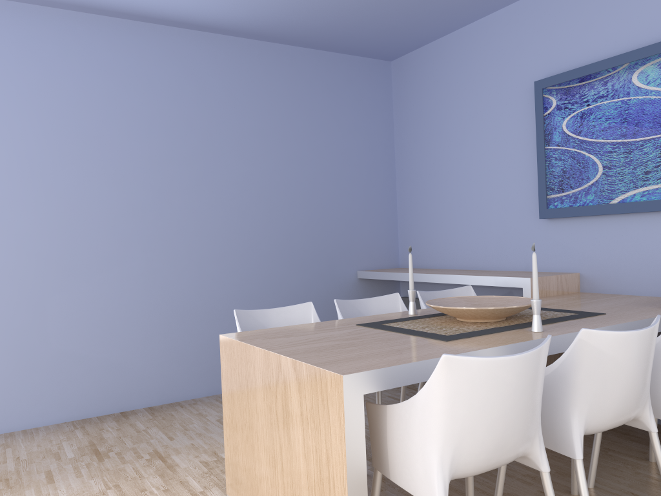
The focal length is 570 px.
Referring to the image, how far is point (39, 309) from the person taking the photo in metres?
3.66

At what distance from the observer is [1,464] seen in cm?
302

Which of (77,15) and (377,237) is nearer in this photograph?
(77,15)

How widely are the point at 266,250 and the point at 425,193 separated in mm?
1422

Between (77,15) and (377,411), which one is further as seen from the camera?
(77,15)

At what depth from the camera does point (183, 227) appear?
414 cm

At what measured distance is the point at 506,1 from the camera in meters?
3.93

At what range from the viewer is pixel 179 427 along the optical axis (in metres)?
3.53

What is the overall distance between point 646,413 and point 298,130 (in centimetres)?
332

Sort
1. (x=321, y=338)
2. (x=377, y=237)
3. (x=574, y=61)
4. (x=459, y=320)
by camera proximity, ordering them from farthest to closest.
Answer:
(x=377, y=237), (x=574, y=61), (x=459, y=320), (x=321, y=338)

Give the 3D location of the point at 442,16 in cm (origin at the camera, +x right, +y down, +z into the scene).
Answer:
(81, -168, 414)

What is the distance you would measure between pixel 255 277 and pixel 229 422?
207 centimetres

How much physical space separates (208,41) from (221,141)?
0.74 m

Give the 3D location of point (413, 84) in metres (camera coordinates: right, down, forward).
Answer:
(0.71, -1.39, 4.90)

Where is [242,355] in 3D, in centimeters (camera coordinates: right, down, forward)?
(-35, 43, 228)

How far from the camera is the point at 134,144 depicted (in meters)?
3.98

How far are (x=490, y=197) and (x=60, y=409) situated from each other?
10.8 ft

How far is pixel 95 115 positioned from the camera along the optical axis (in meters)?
3.84

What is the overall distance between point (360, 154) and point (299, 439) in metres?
3.41

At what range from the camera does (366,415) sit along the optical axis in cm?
360

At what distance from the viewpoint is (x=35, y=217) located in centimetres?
365

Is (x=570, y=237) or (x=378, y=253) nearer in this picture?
(x=570, y=237)

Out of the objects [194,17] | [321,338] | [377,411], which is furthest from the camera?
[194,17]
